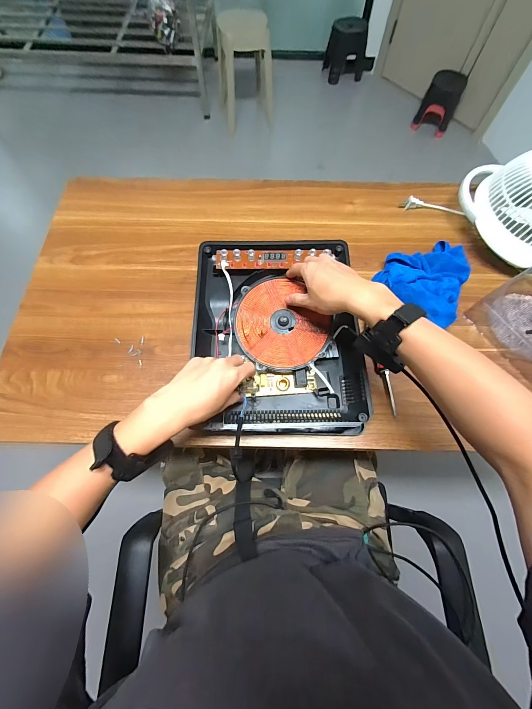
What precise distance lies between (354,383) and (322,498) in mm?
261

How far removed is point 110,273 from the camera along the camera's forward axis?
607 mm

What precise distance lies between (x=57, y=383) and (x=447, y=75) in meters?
2.560

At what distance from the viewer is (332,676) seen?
0.754 feet

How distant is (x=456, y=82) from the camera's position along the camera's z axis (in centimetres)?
181.1

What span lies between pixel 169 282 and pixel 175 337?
0.394ft

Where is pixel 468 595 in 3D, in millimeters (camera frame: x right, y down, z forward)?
(309, 368, 470)

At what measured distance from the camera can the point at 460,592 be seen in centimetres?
47.0

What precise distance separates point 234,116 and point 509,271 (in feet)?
6.500

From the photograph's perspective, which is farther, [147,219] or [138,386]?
[147,219]

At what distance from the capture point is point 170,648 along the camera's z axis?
0.867ft

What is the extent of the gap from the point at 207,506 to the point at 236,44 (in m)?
2.188

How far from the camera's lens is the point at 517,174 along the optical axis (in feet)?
1.879

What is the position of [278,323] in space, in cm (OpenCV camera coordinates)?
(2.0, -5.1, 49.9)

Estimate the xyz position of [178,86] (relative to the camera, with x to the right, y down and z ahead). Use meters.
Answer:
(-0.548, -1.676, 1.919)

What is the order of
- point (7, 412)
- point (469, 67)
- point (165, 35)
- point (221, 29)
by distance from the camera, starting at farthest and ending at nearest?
1. point (469, 67)
2. point (165, 35)
3. point (221, 29)
4. point (7, 412)

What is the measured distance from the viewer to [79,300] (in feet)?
1.890

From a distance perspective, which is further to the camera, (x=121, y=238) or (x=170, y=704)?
(x=121, y=238)

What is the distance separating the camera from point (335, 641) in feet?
0.854

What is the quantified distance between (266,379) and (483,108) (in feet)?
8.607

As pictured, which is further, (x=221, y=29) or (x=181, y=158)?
(x=181, y=158)

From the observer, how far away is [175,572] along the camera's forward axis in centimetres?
53.8

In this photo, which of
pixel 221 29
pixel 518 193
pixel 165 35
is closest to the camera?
pixel 518 193
